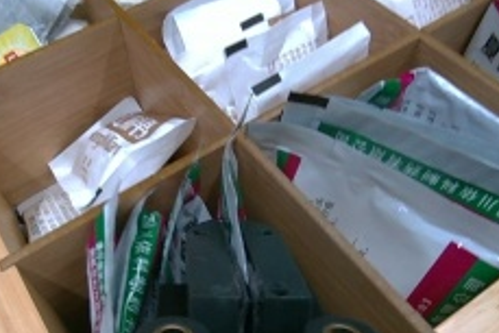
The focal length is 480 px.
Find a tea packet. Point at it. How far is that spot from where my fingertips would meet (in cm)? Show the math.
Where the fingertips would meet: at (224, 253), depth ≈ 11.2 cm
Tea packet: at (125, 146), depth ≈ 15.2 cm
Forward = object depth − fingertip depth = 15.2 − 11.2 = 4.0 cm
Right of the fingertips ≈ -2.8 cm
Down from the fingertips ≈ -3.2 cm
Total distance = √(forward² + right² + down²) = √(4.0² + (-2.8)² + (-3.2)²) = 5.8 cm
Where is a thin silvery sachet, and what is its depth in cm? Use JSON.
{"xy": [419, 94], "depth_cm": 14.0}
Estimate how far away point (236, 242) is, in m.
0.094
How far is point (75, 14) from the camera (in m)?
0.186
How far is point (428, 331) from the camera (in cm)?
9.8
